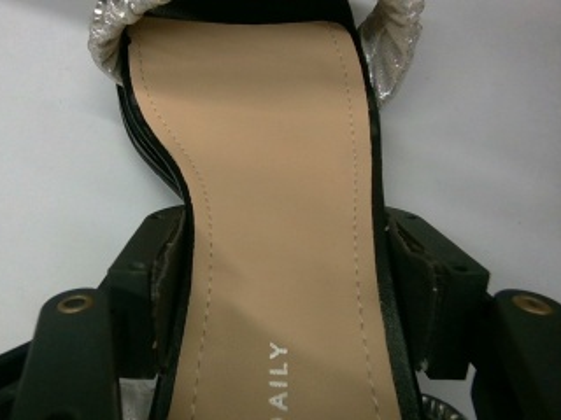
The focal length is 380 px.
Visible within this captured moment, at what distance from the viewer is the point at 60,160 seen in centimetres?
13.1

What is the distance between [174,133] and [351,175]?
46mm

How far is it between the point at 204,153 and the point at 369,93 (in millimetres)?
49

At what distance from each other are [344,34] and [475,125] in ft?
0.180

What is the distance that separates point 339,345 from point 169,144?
0.063 m

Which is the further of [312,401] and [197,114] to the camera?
[197,114]

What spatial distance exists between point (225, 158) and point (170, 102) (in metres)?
0.025

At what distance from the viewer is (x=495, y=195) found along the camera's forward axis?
127mm

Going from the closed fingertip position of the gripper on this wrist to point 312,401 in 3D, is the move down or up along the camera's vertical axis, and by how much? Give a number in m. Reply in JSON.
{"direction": "down", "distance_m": 0.029}

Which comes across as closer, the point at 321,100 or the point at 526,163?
the point at 321,100

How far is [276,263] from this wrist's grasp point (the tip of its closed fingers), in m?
0.029

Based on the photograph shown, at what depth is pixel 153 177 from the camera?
129 millimetres

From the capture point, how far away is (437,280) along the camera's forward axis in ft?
0.237

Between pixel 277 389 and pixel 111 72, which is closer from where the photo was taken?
pixel 277 389

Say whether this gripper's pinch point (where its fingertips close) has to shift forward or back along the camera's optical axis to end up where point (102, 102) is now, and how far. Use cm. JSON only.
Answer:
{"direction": "forward", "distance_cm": 2.6}

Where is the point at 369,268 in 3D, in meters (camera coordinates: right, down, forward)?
(0.019, 0.013, 0.086)

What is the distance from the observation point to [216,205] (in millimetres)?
90

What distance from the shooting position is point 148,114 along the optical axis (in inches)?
3.96

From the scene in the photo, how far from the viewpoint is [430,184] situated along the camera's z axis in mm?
128

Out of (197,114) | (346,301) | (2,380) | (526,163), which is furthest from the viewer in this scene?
(526,163)

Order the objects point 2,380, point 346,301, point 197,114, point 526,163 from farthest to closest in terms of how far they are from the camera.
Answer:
point 526,163 > point 197,114 > point 346,301 > point 2,380

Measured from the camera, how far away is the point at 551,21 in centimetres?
14.7

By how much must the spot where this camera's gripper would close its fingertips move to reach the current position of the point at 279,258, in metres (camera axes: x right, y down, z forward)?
(0.001, 0.004, -0.028)

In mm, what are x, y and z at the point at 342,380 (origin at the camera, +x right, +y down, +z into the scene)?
(12, 32, 73)

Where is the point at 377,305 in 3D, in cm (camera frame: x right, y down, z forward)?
(2.0, 2.0, 8.2)

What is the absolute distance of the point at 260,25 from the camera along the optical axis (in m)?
0.124
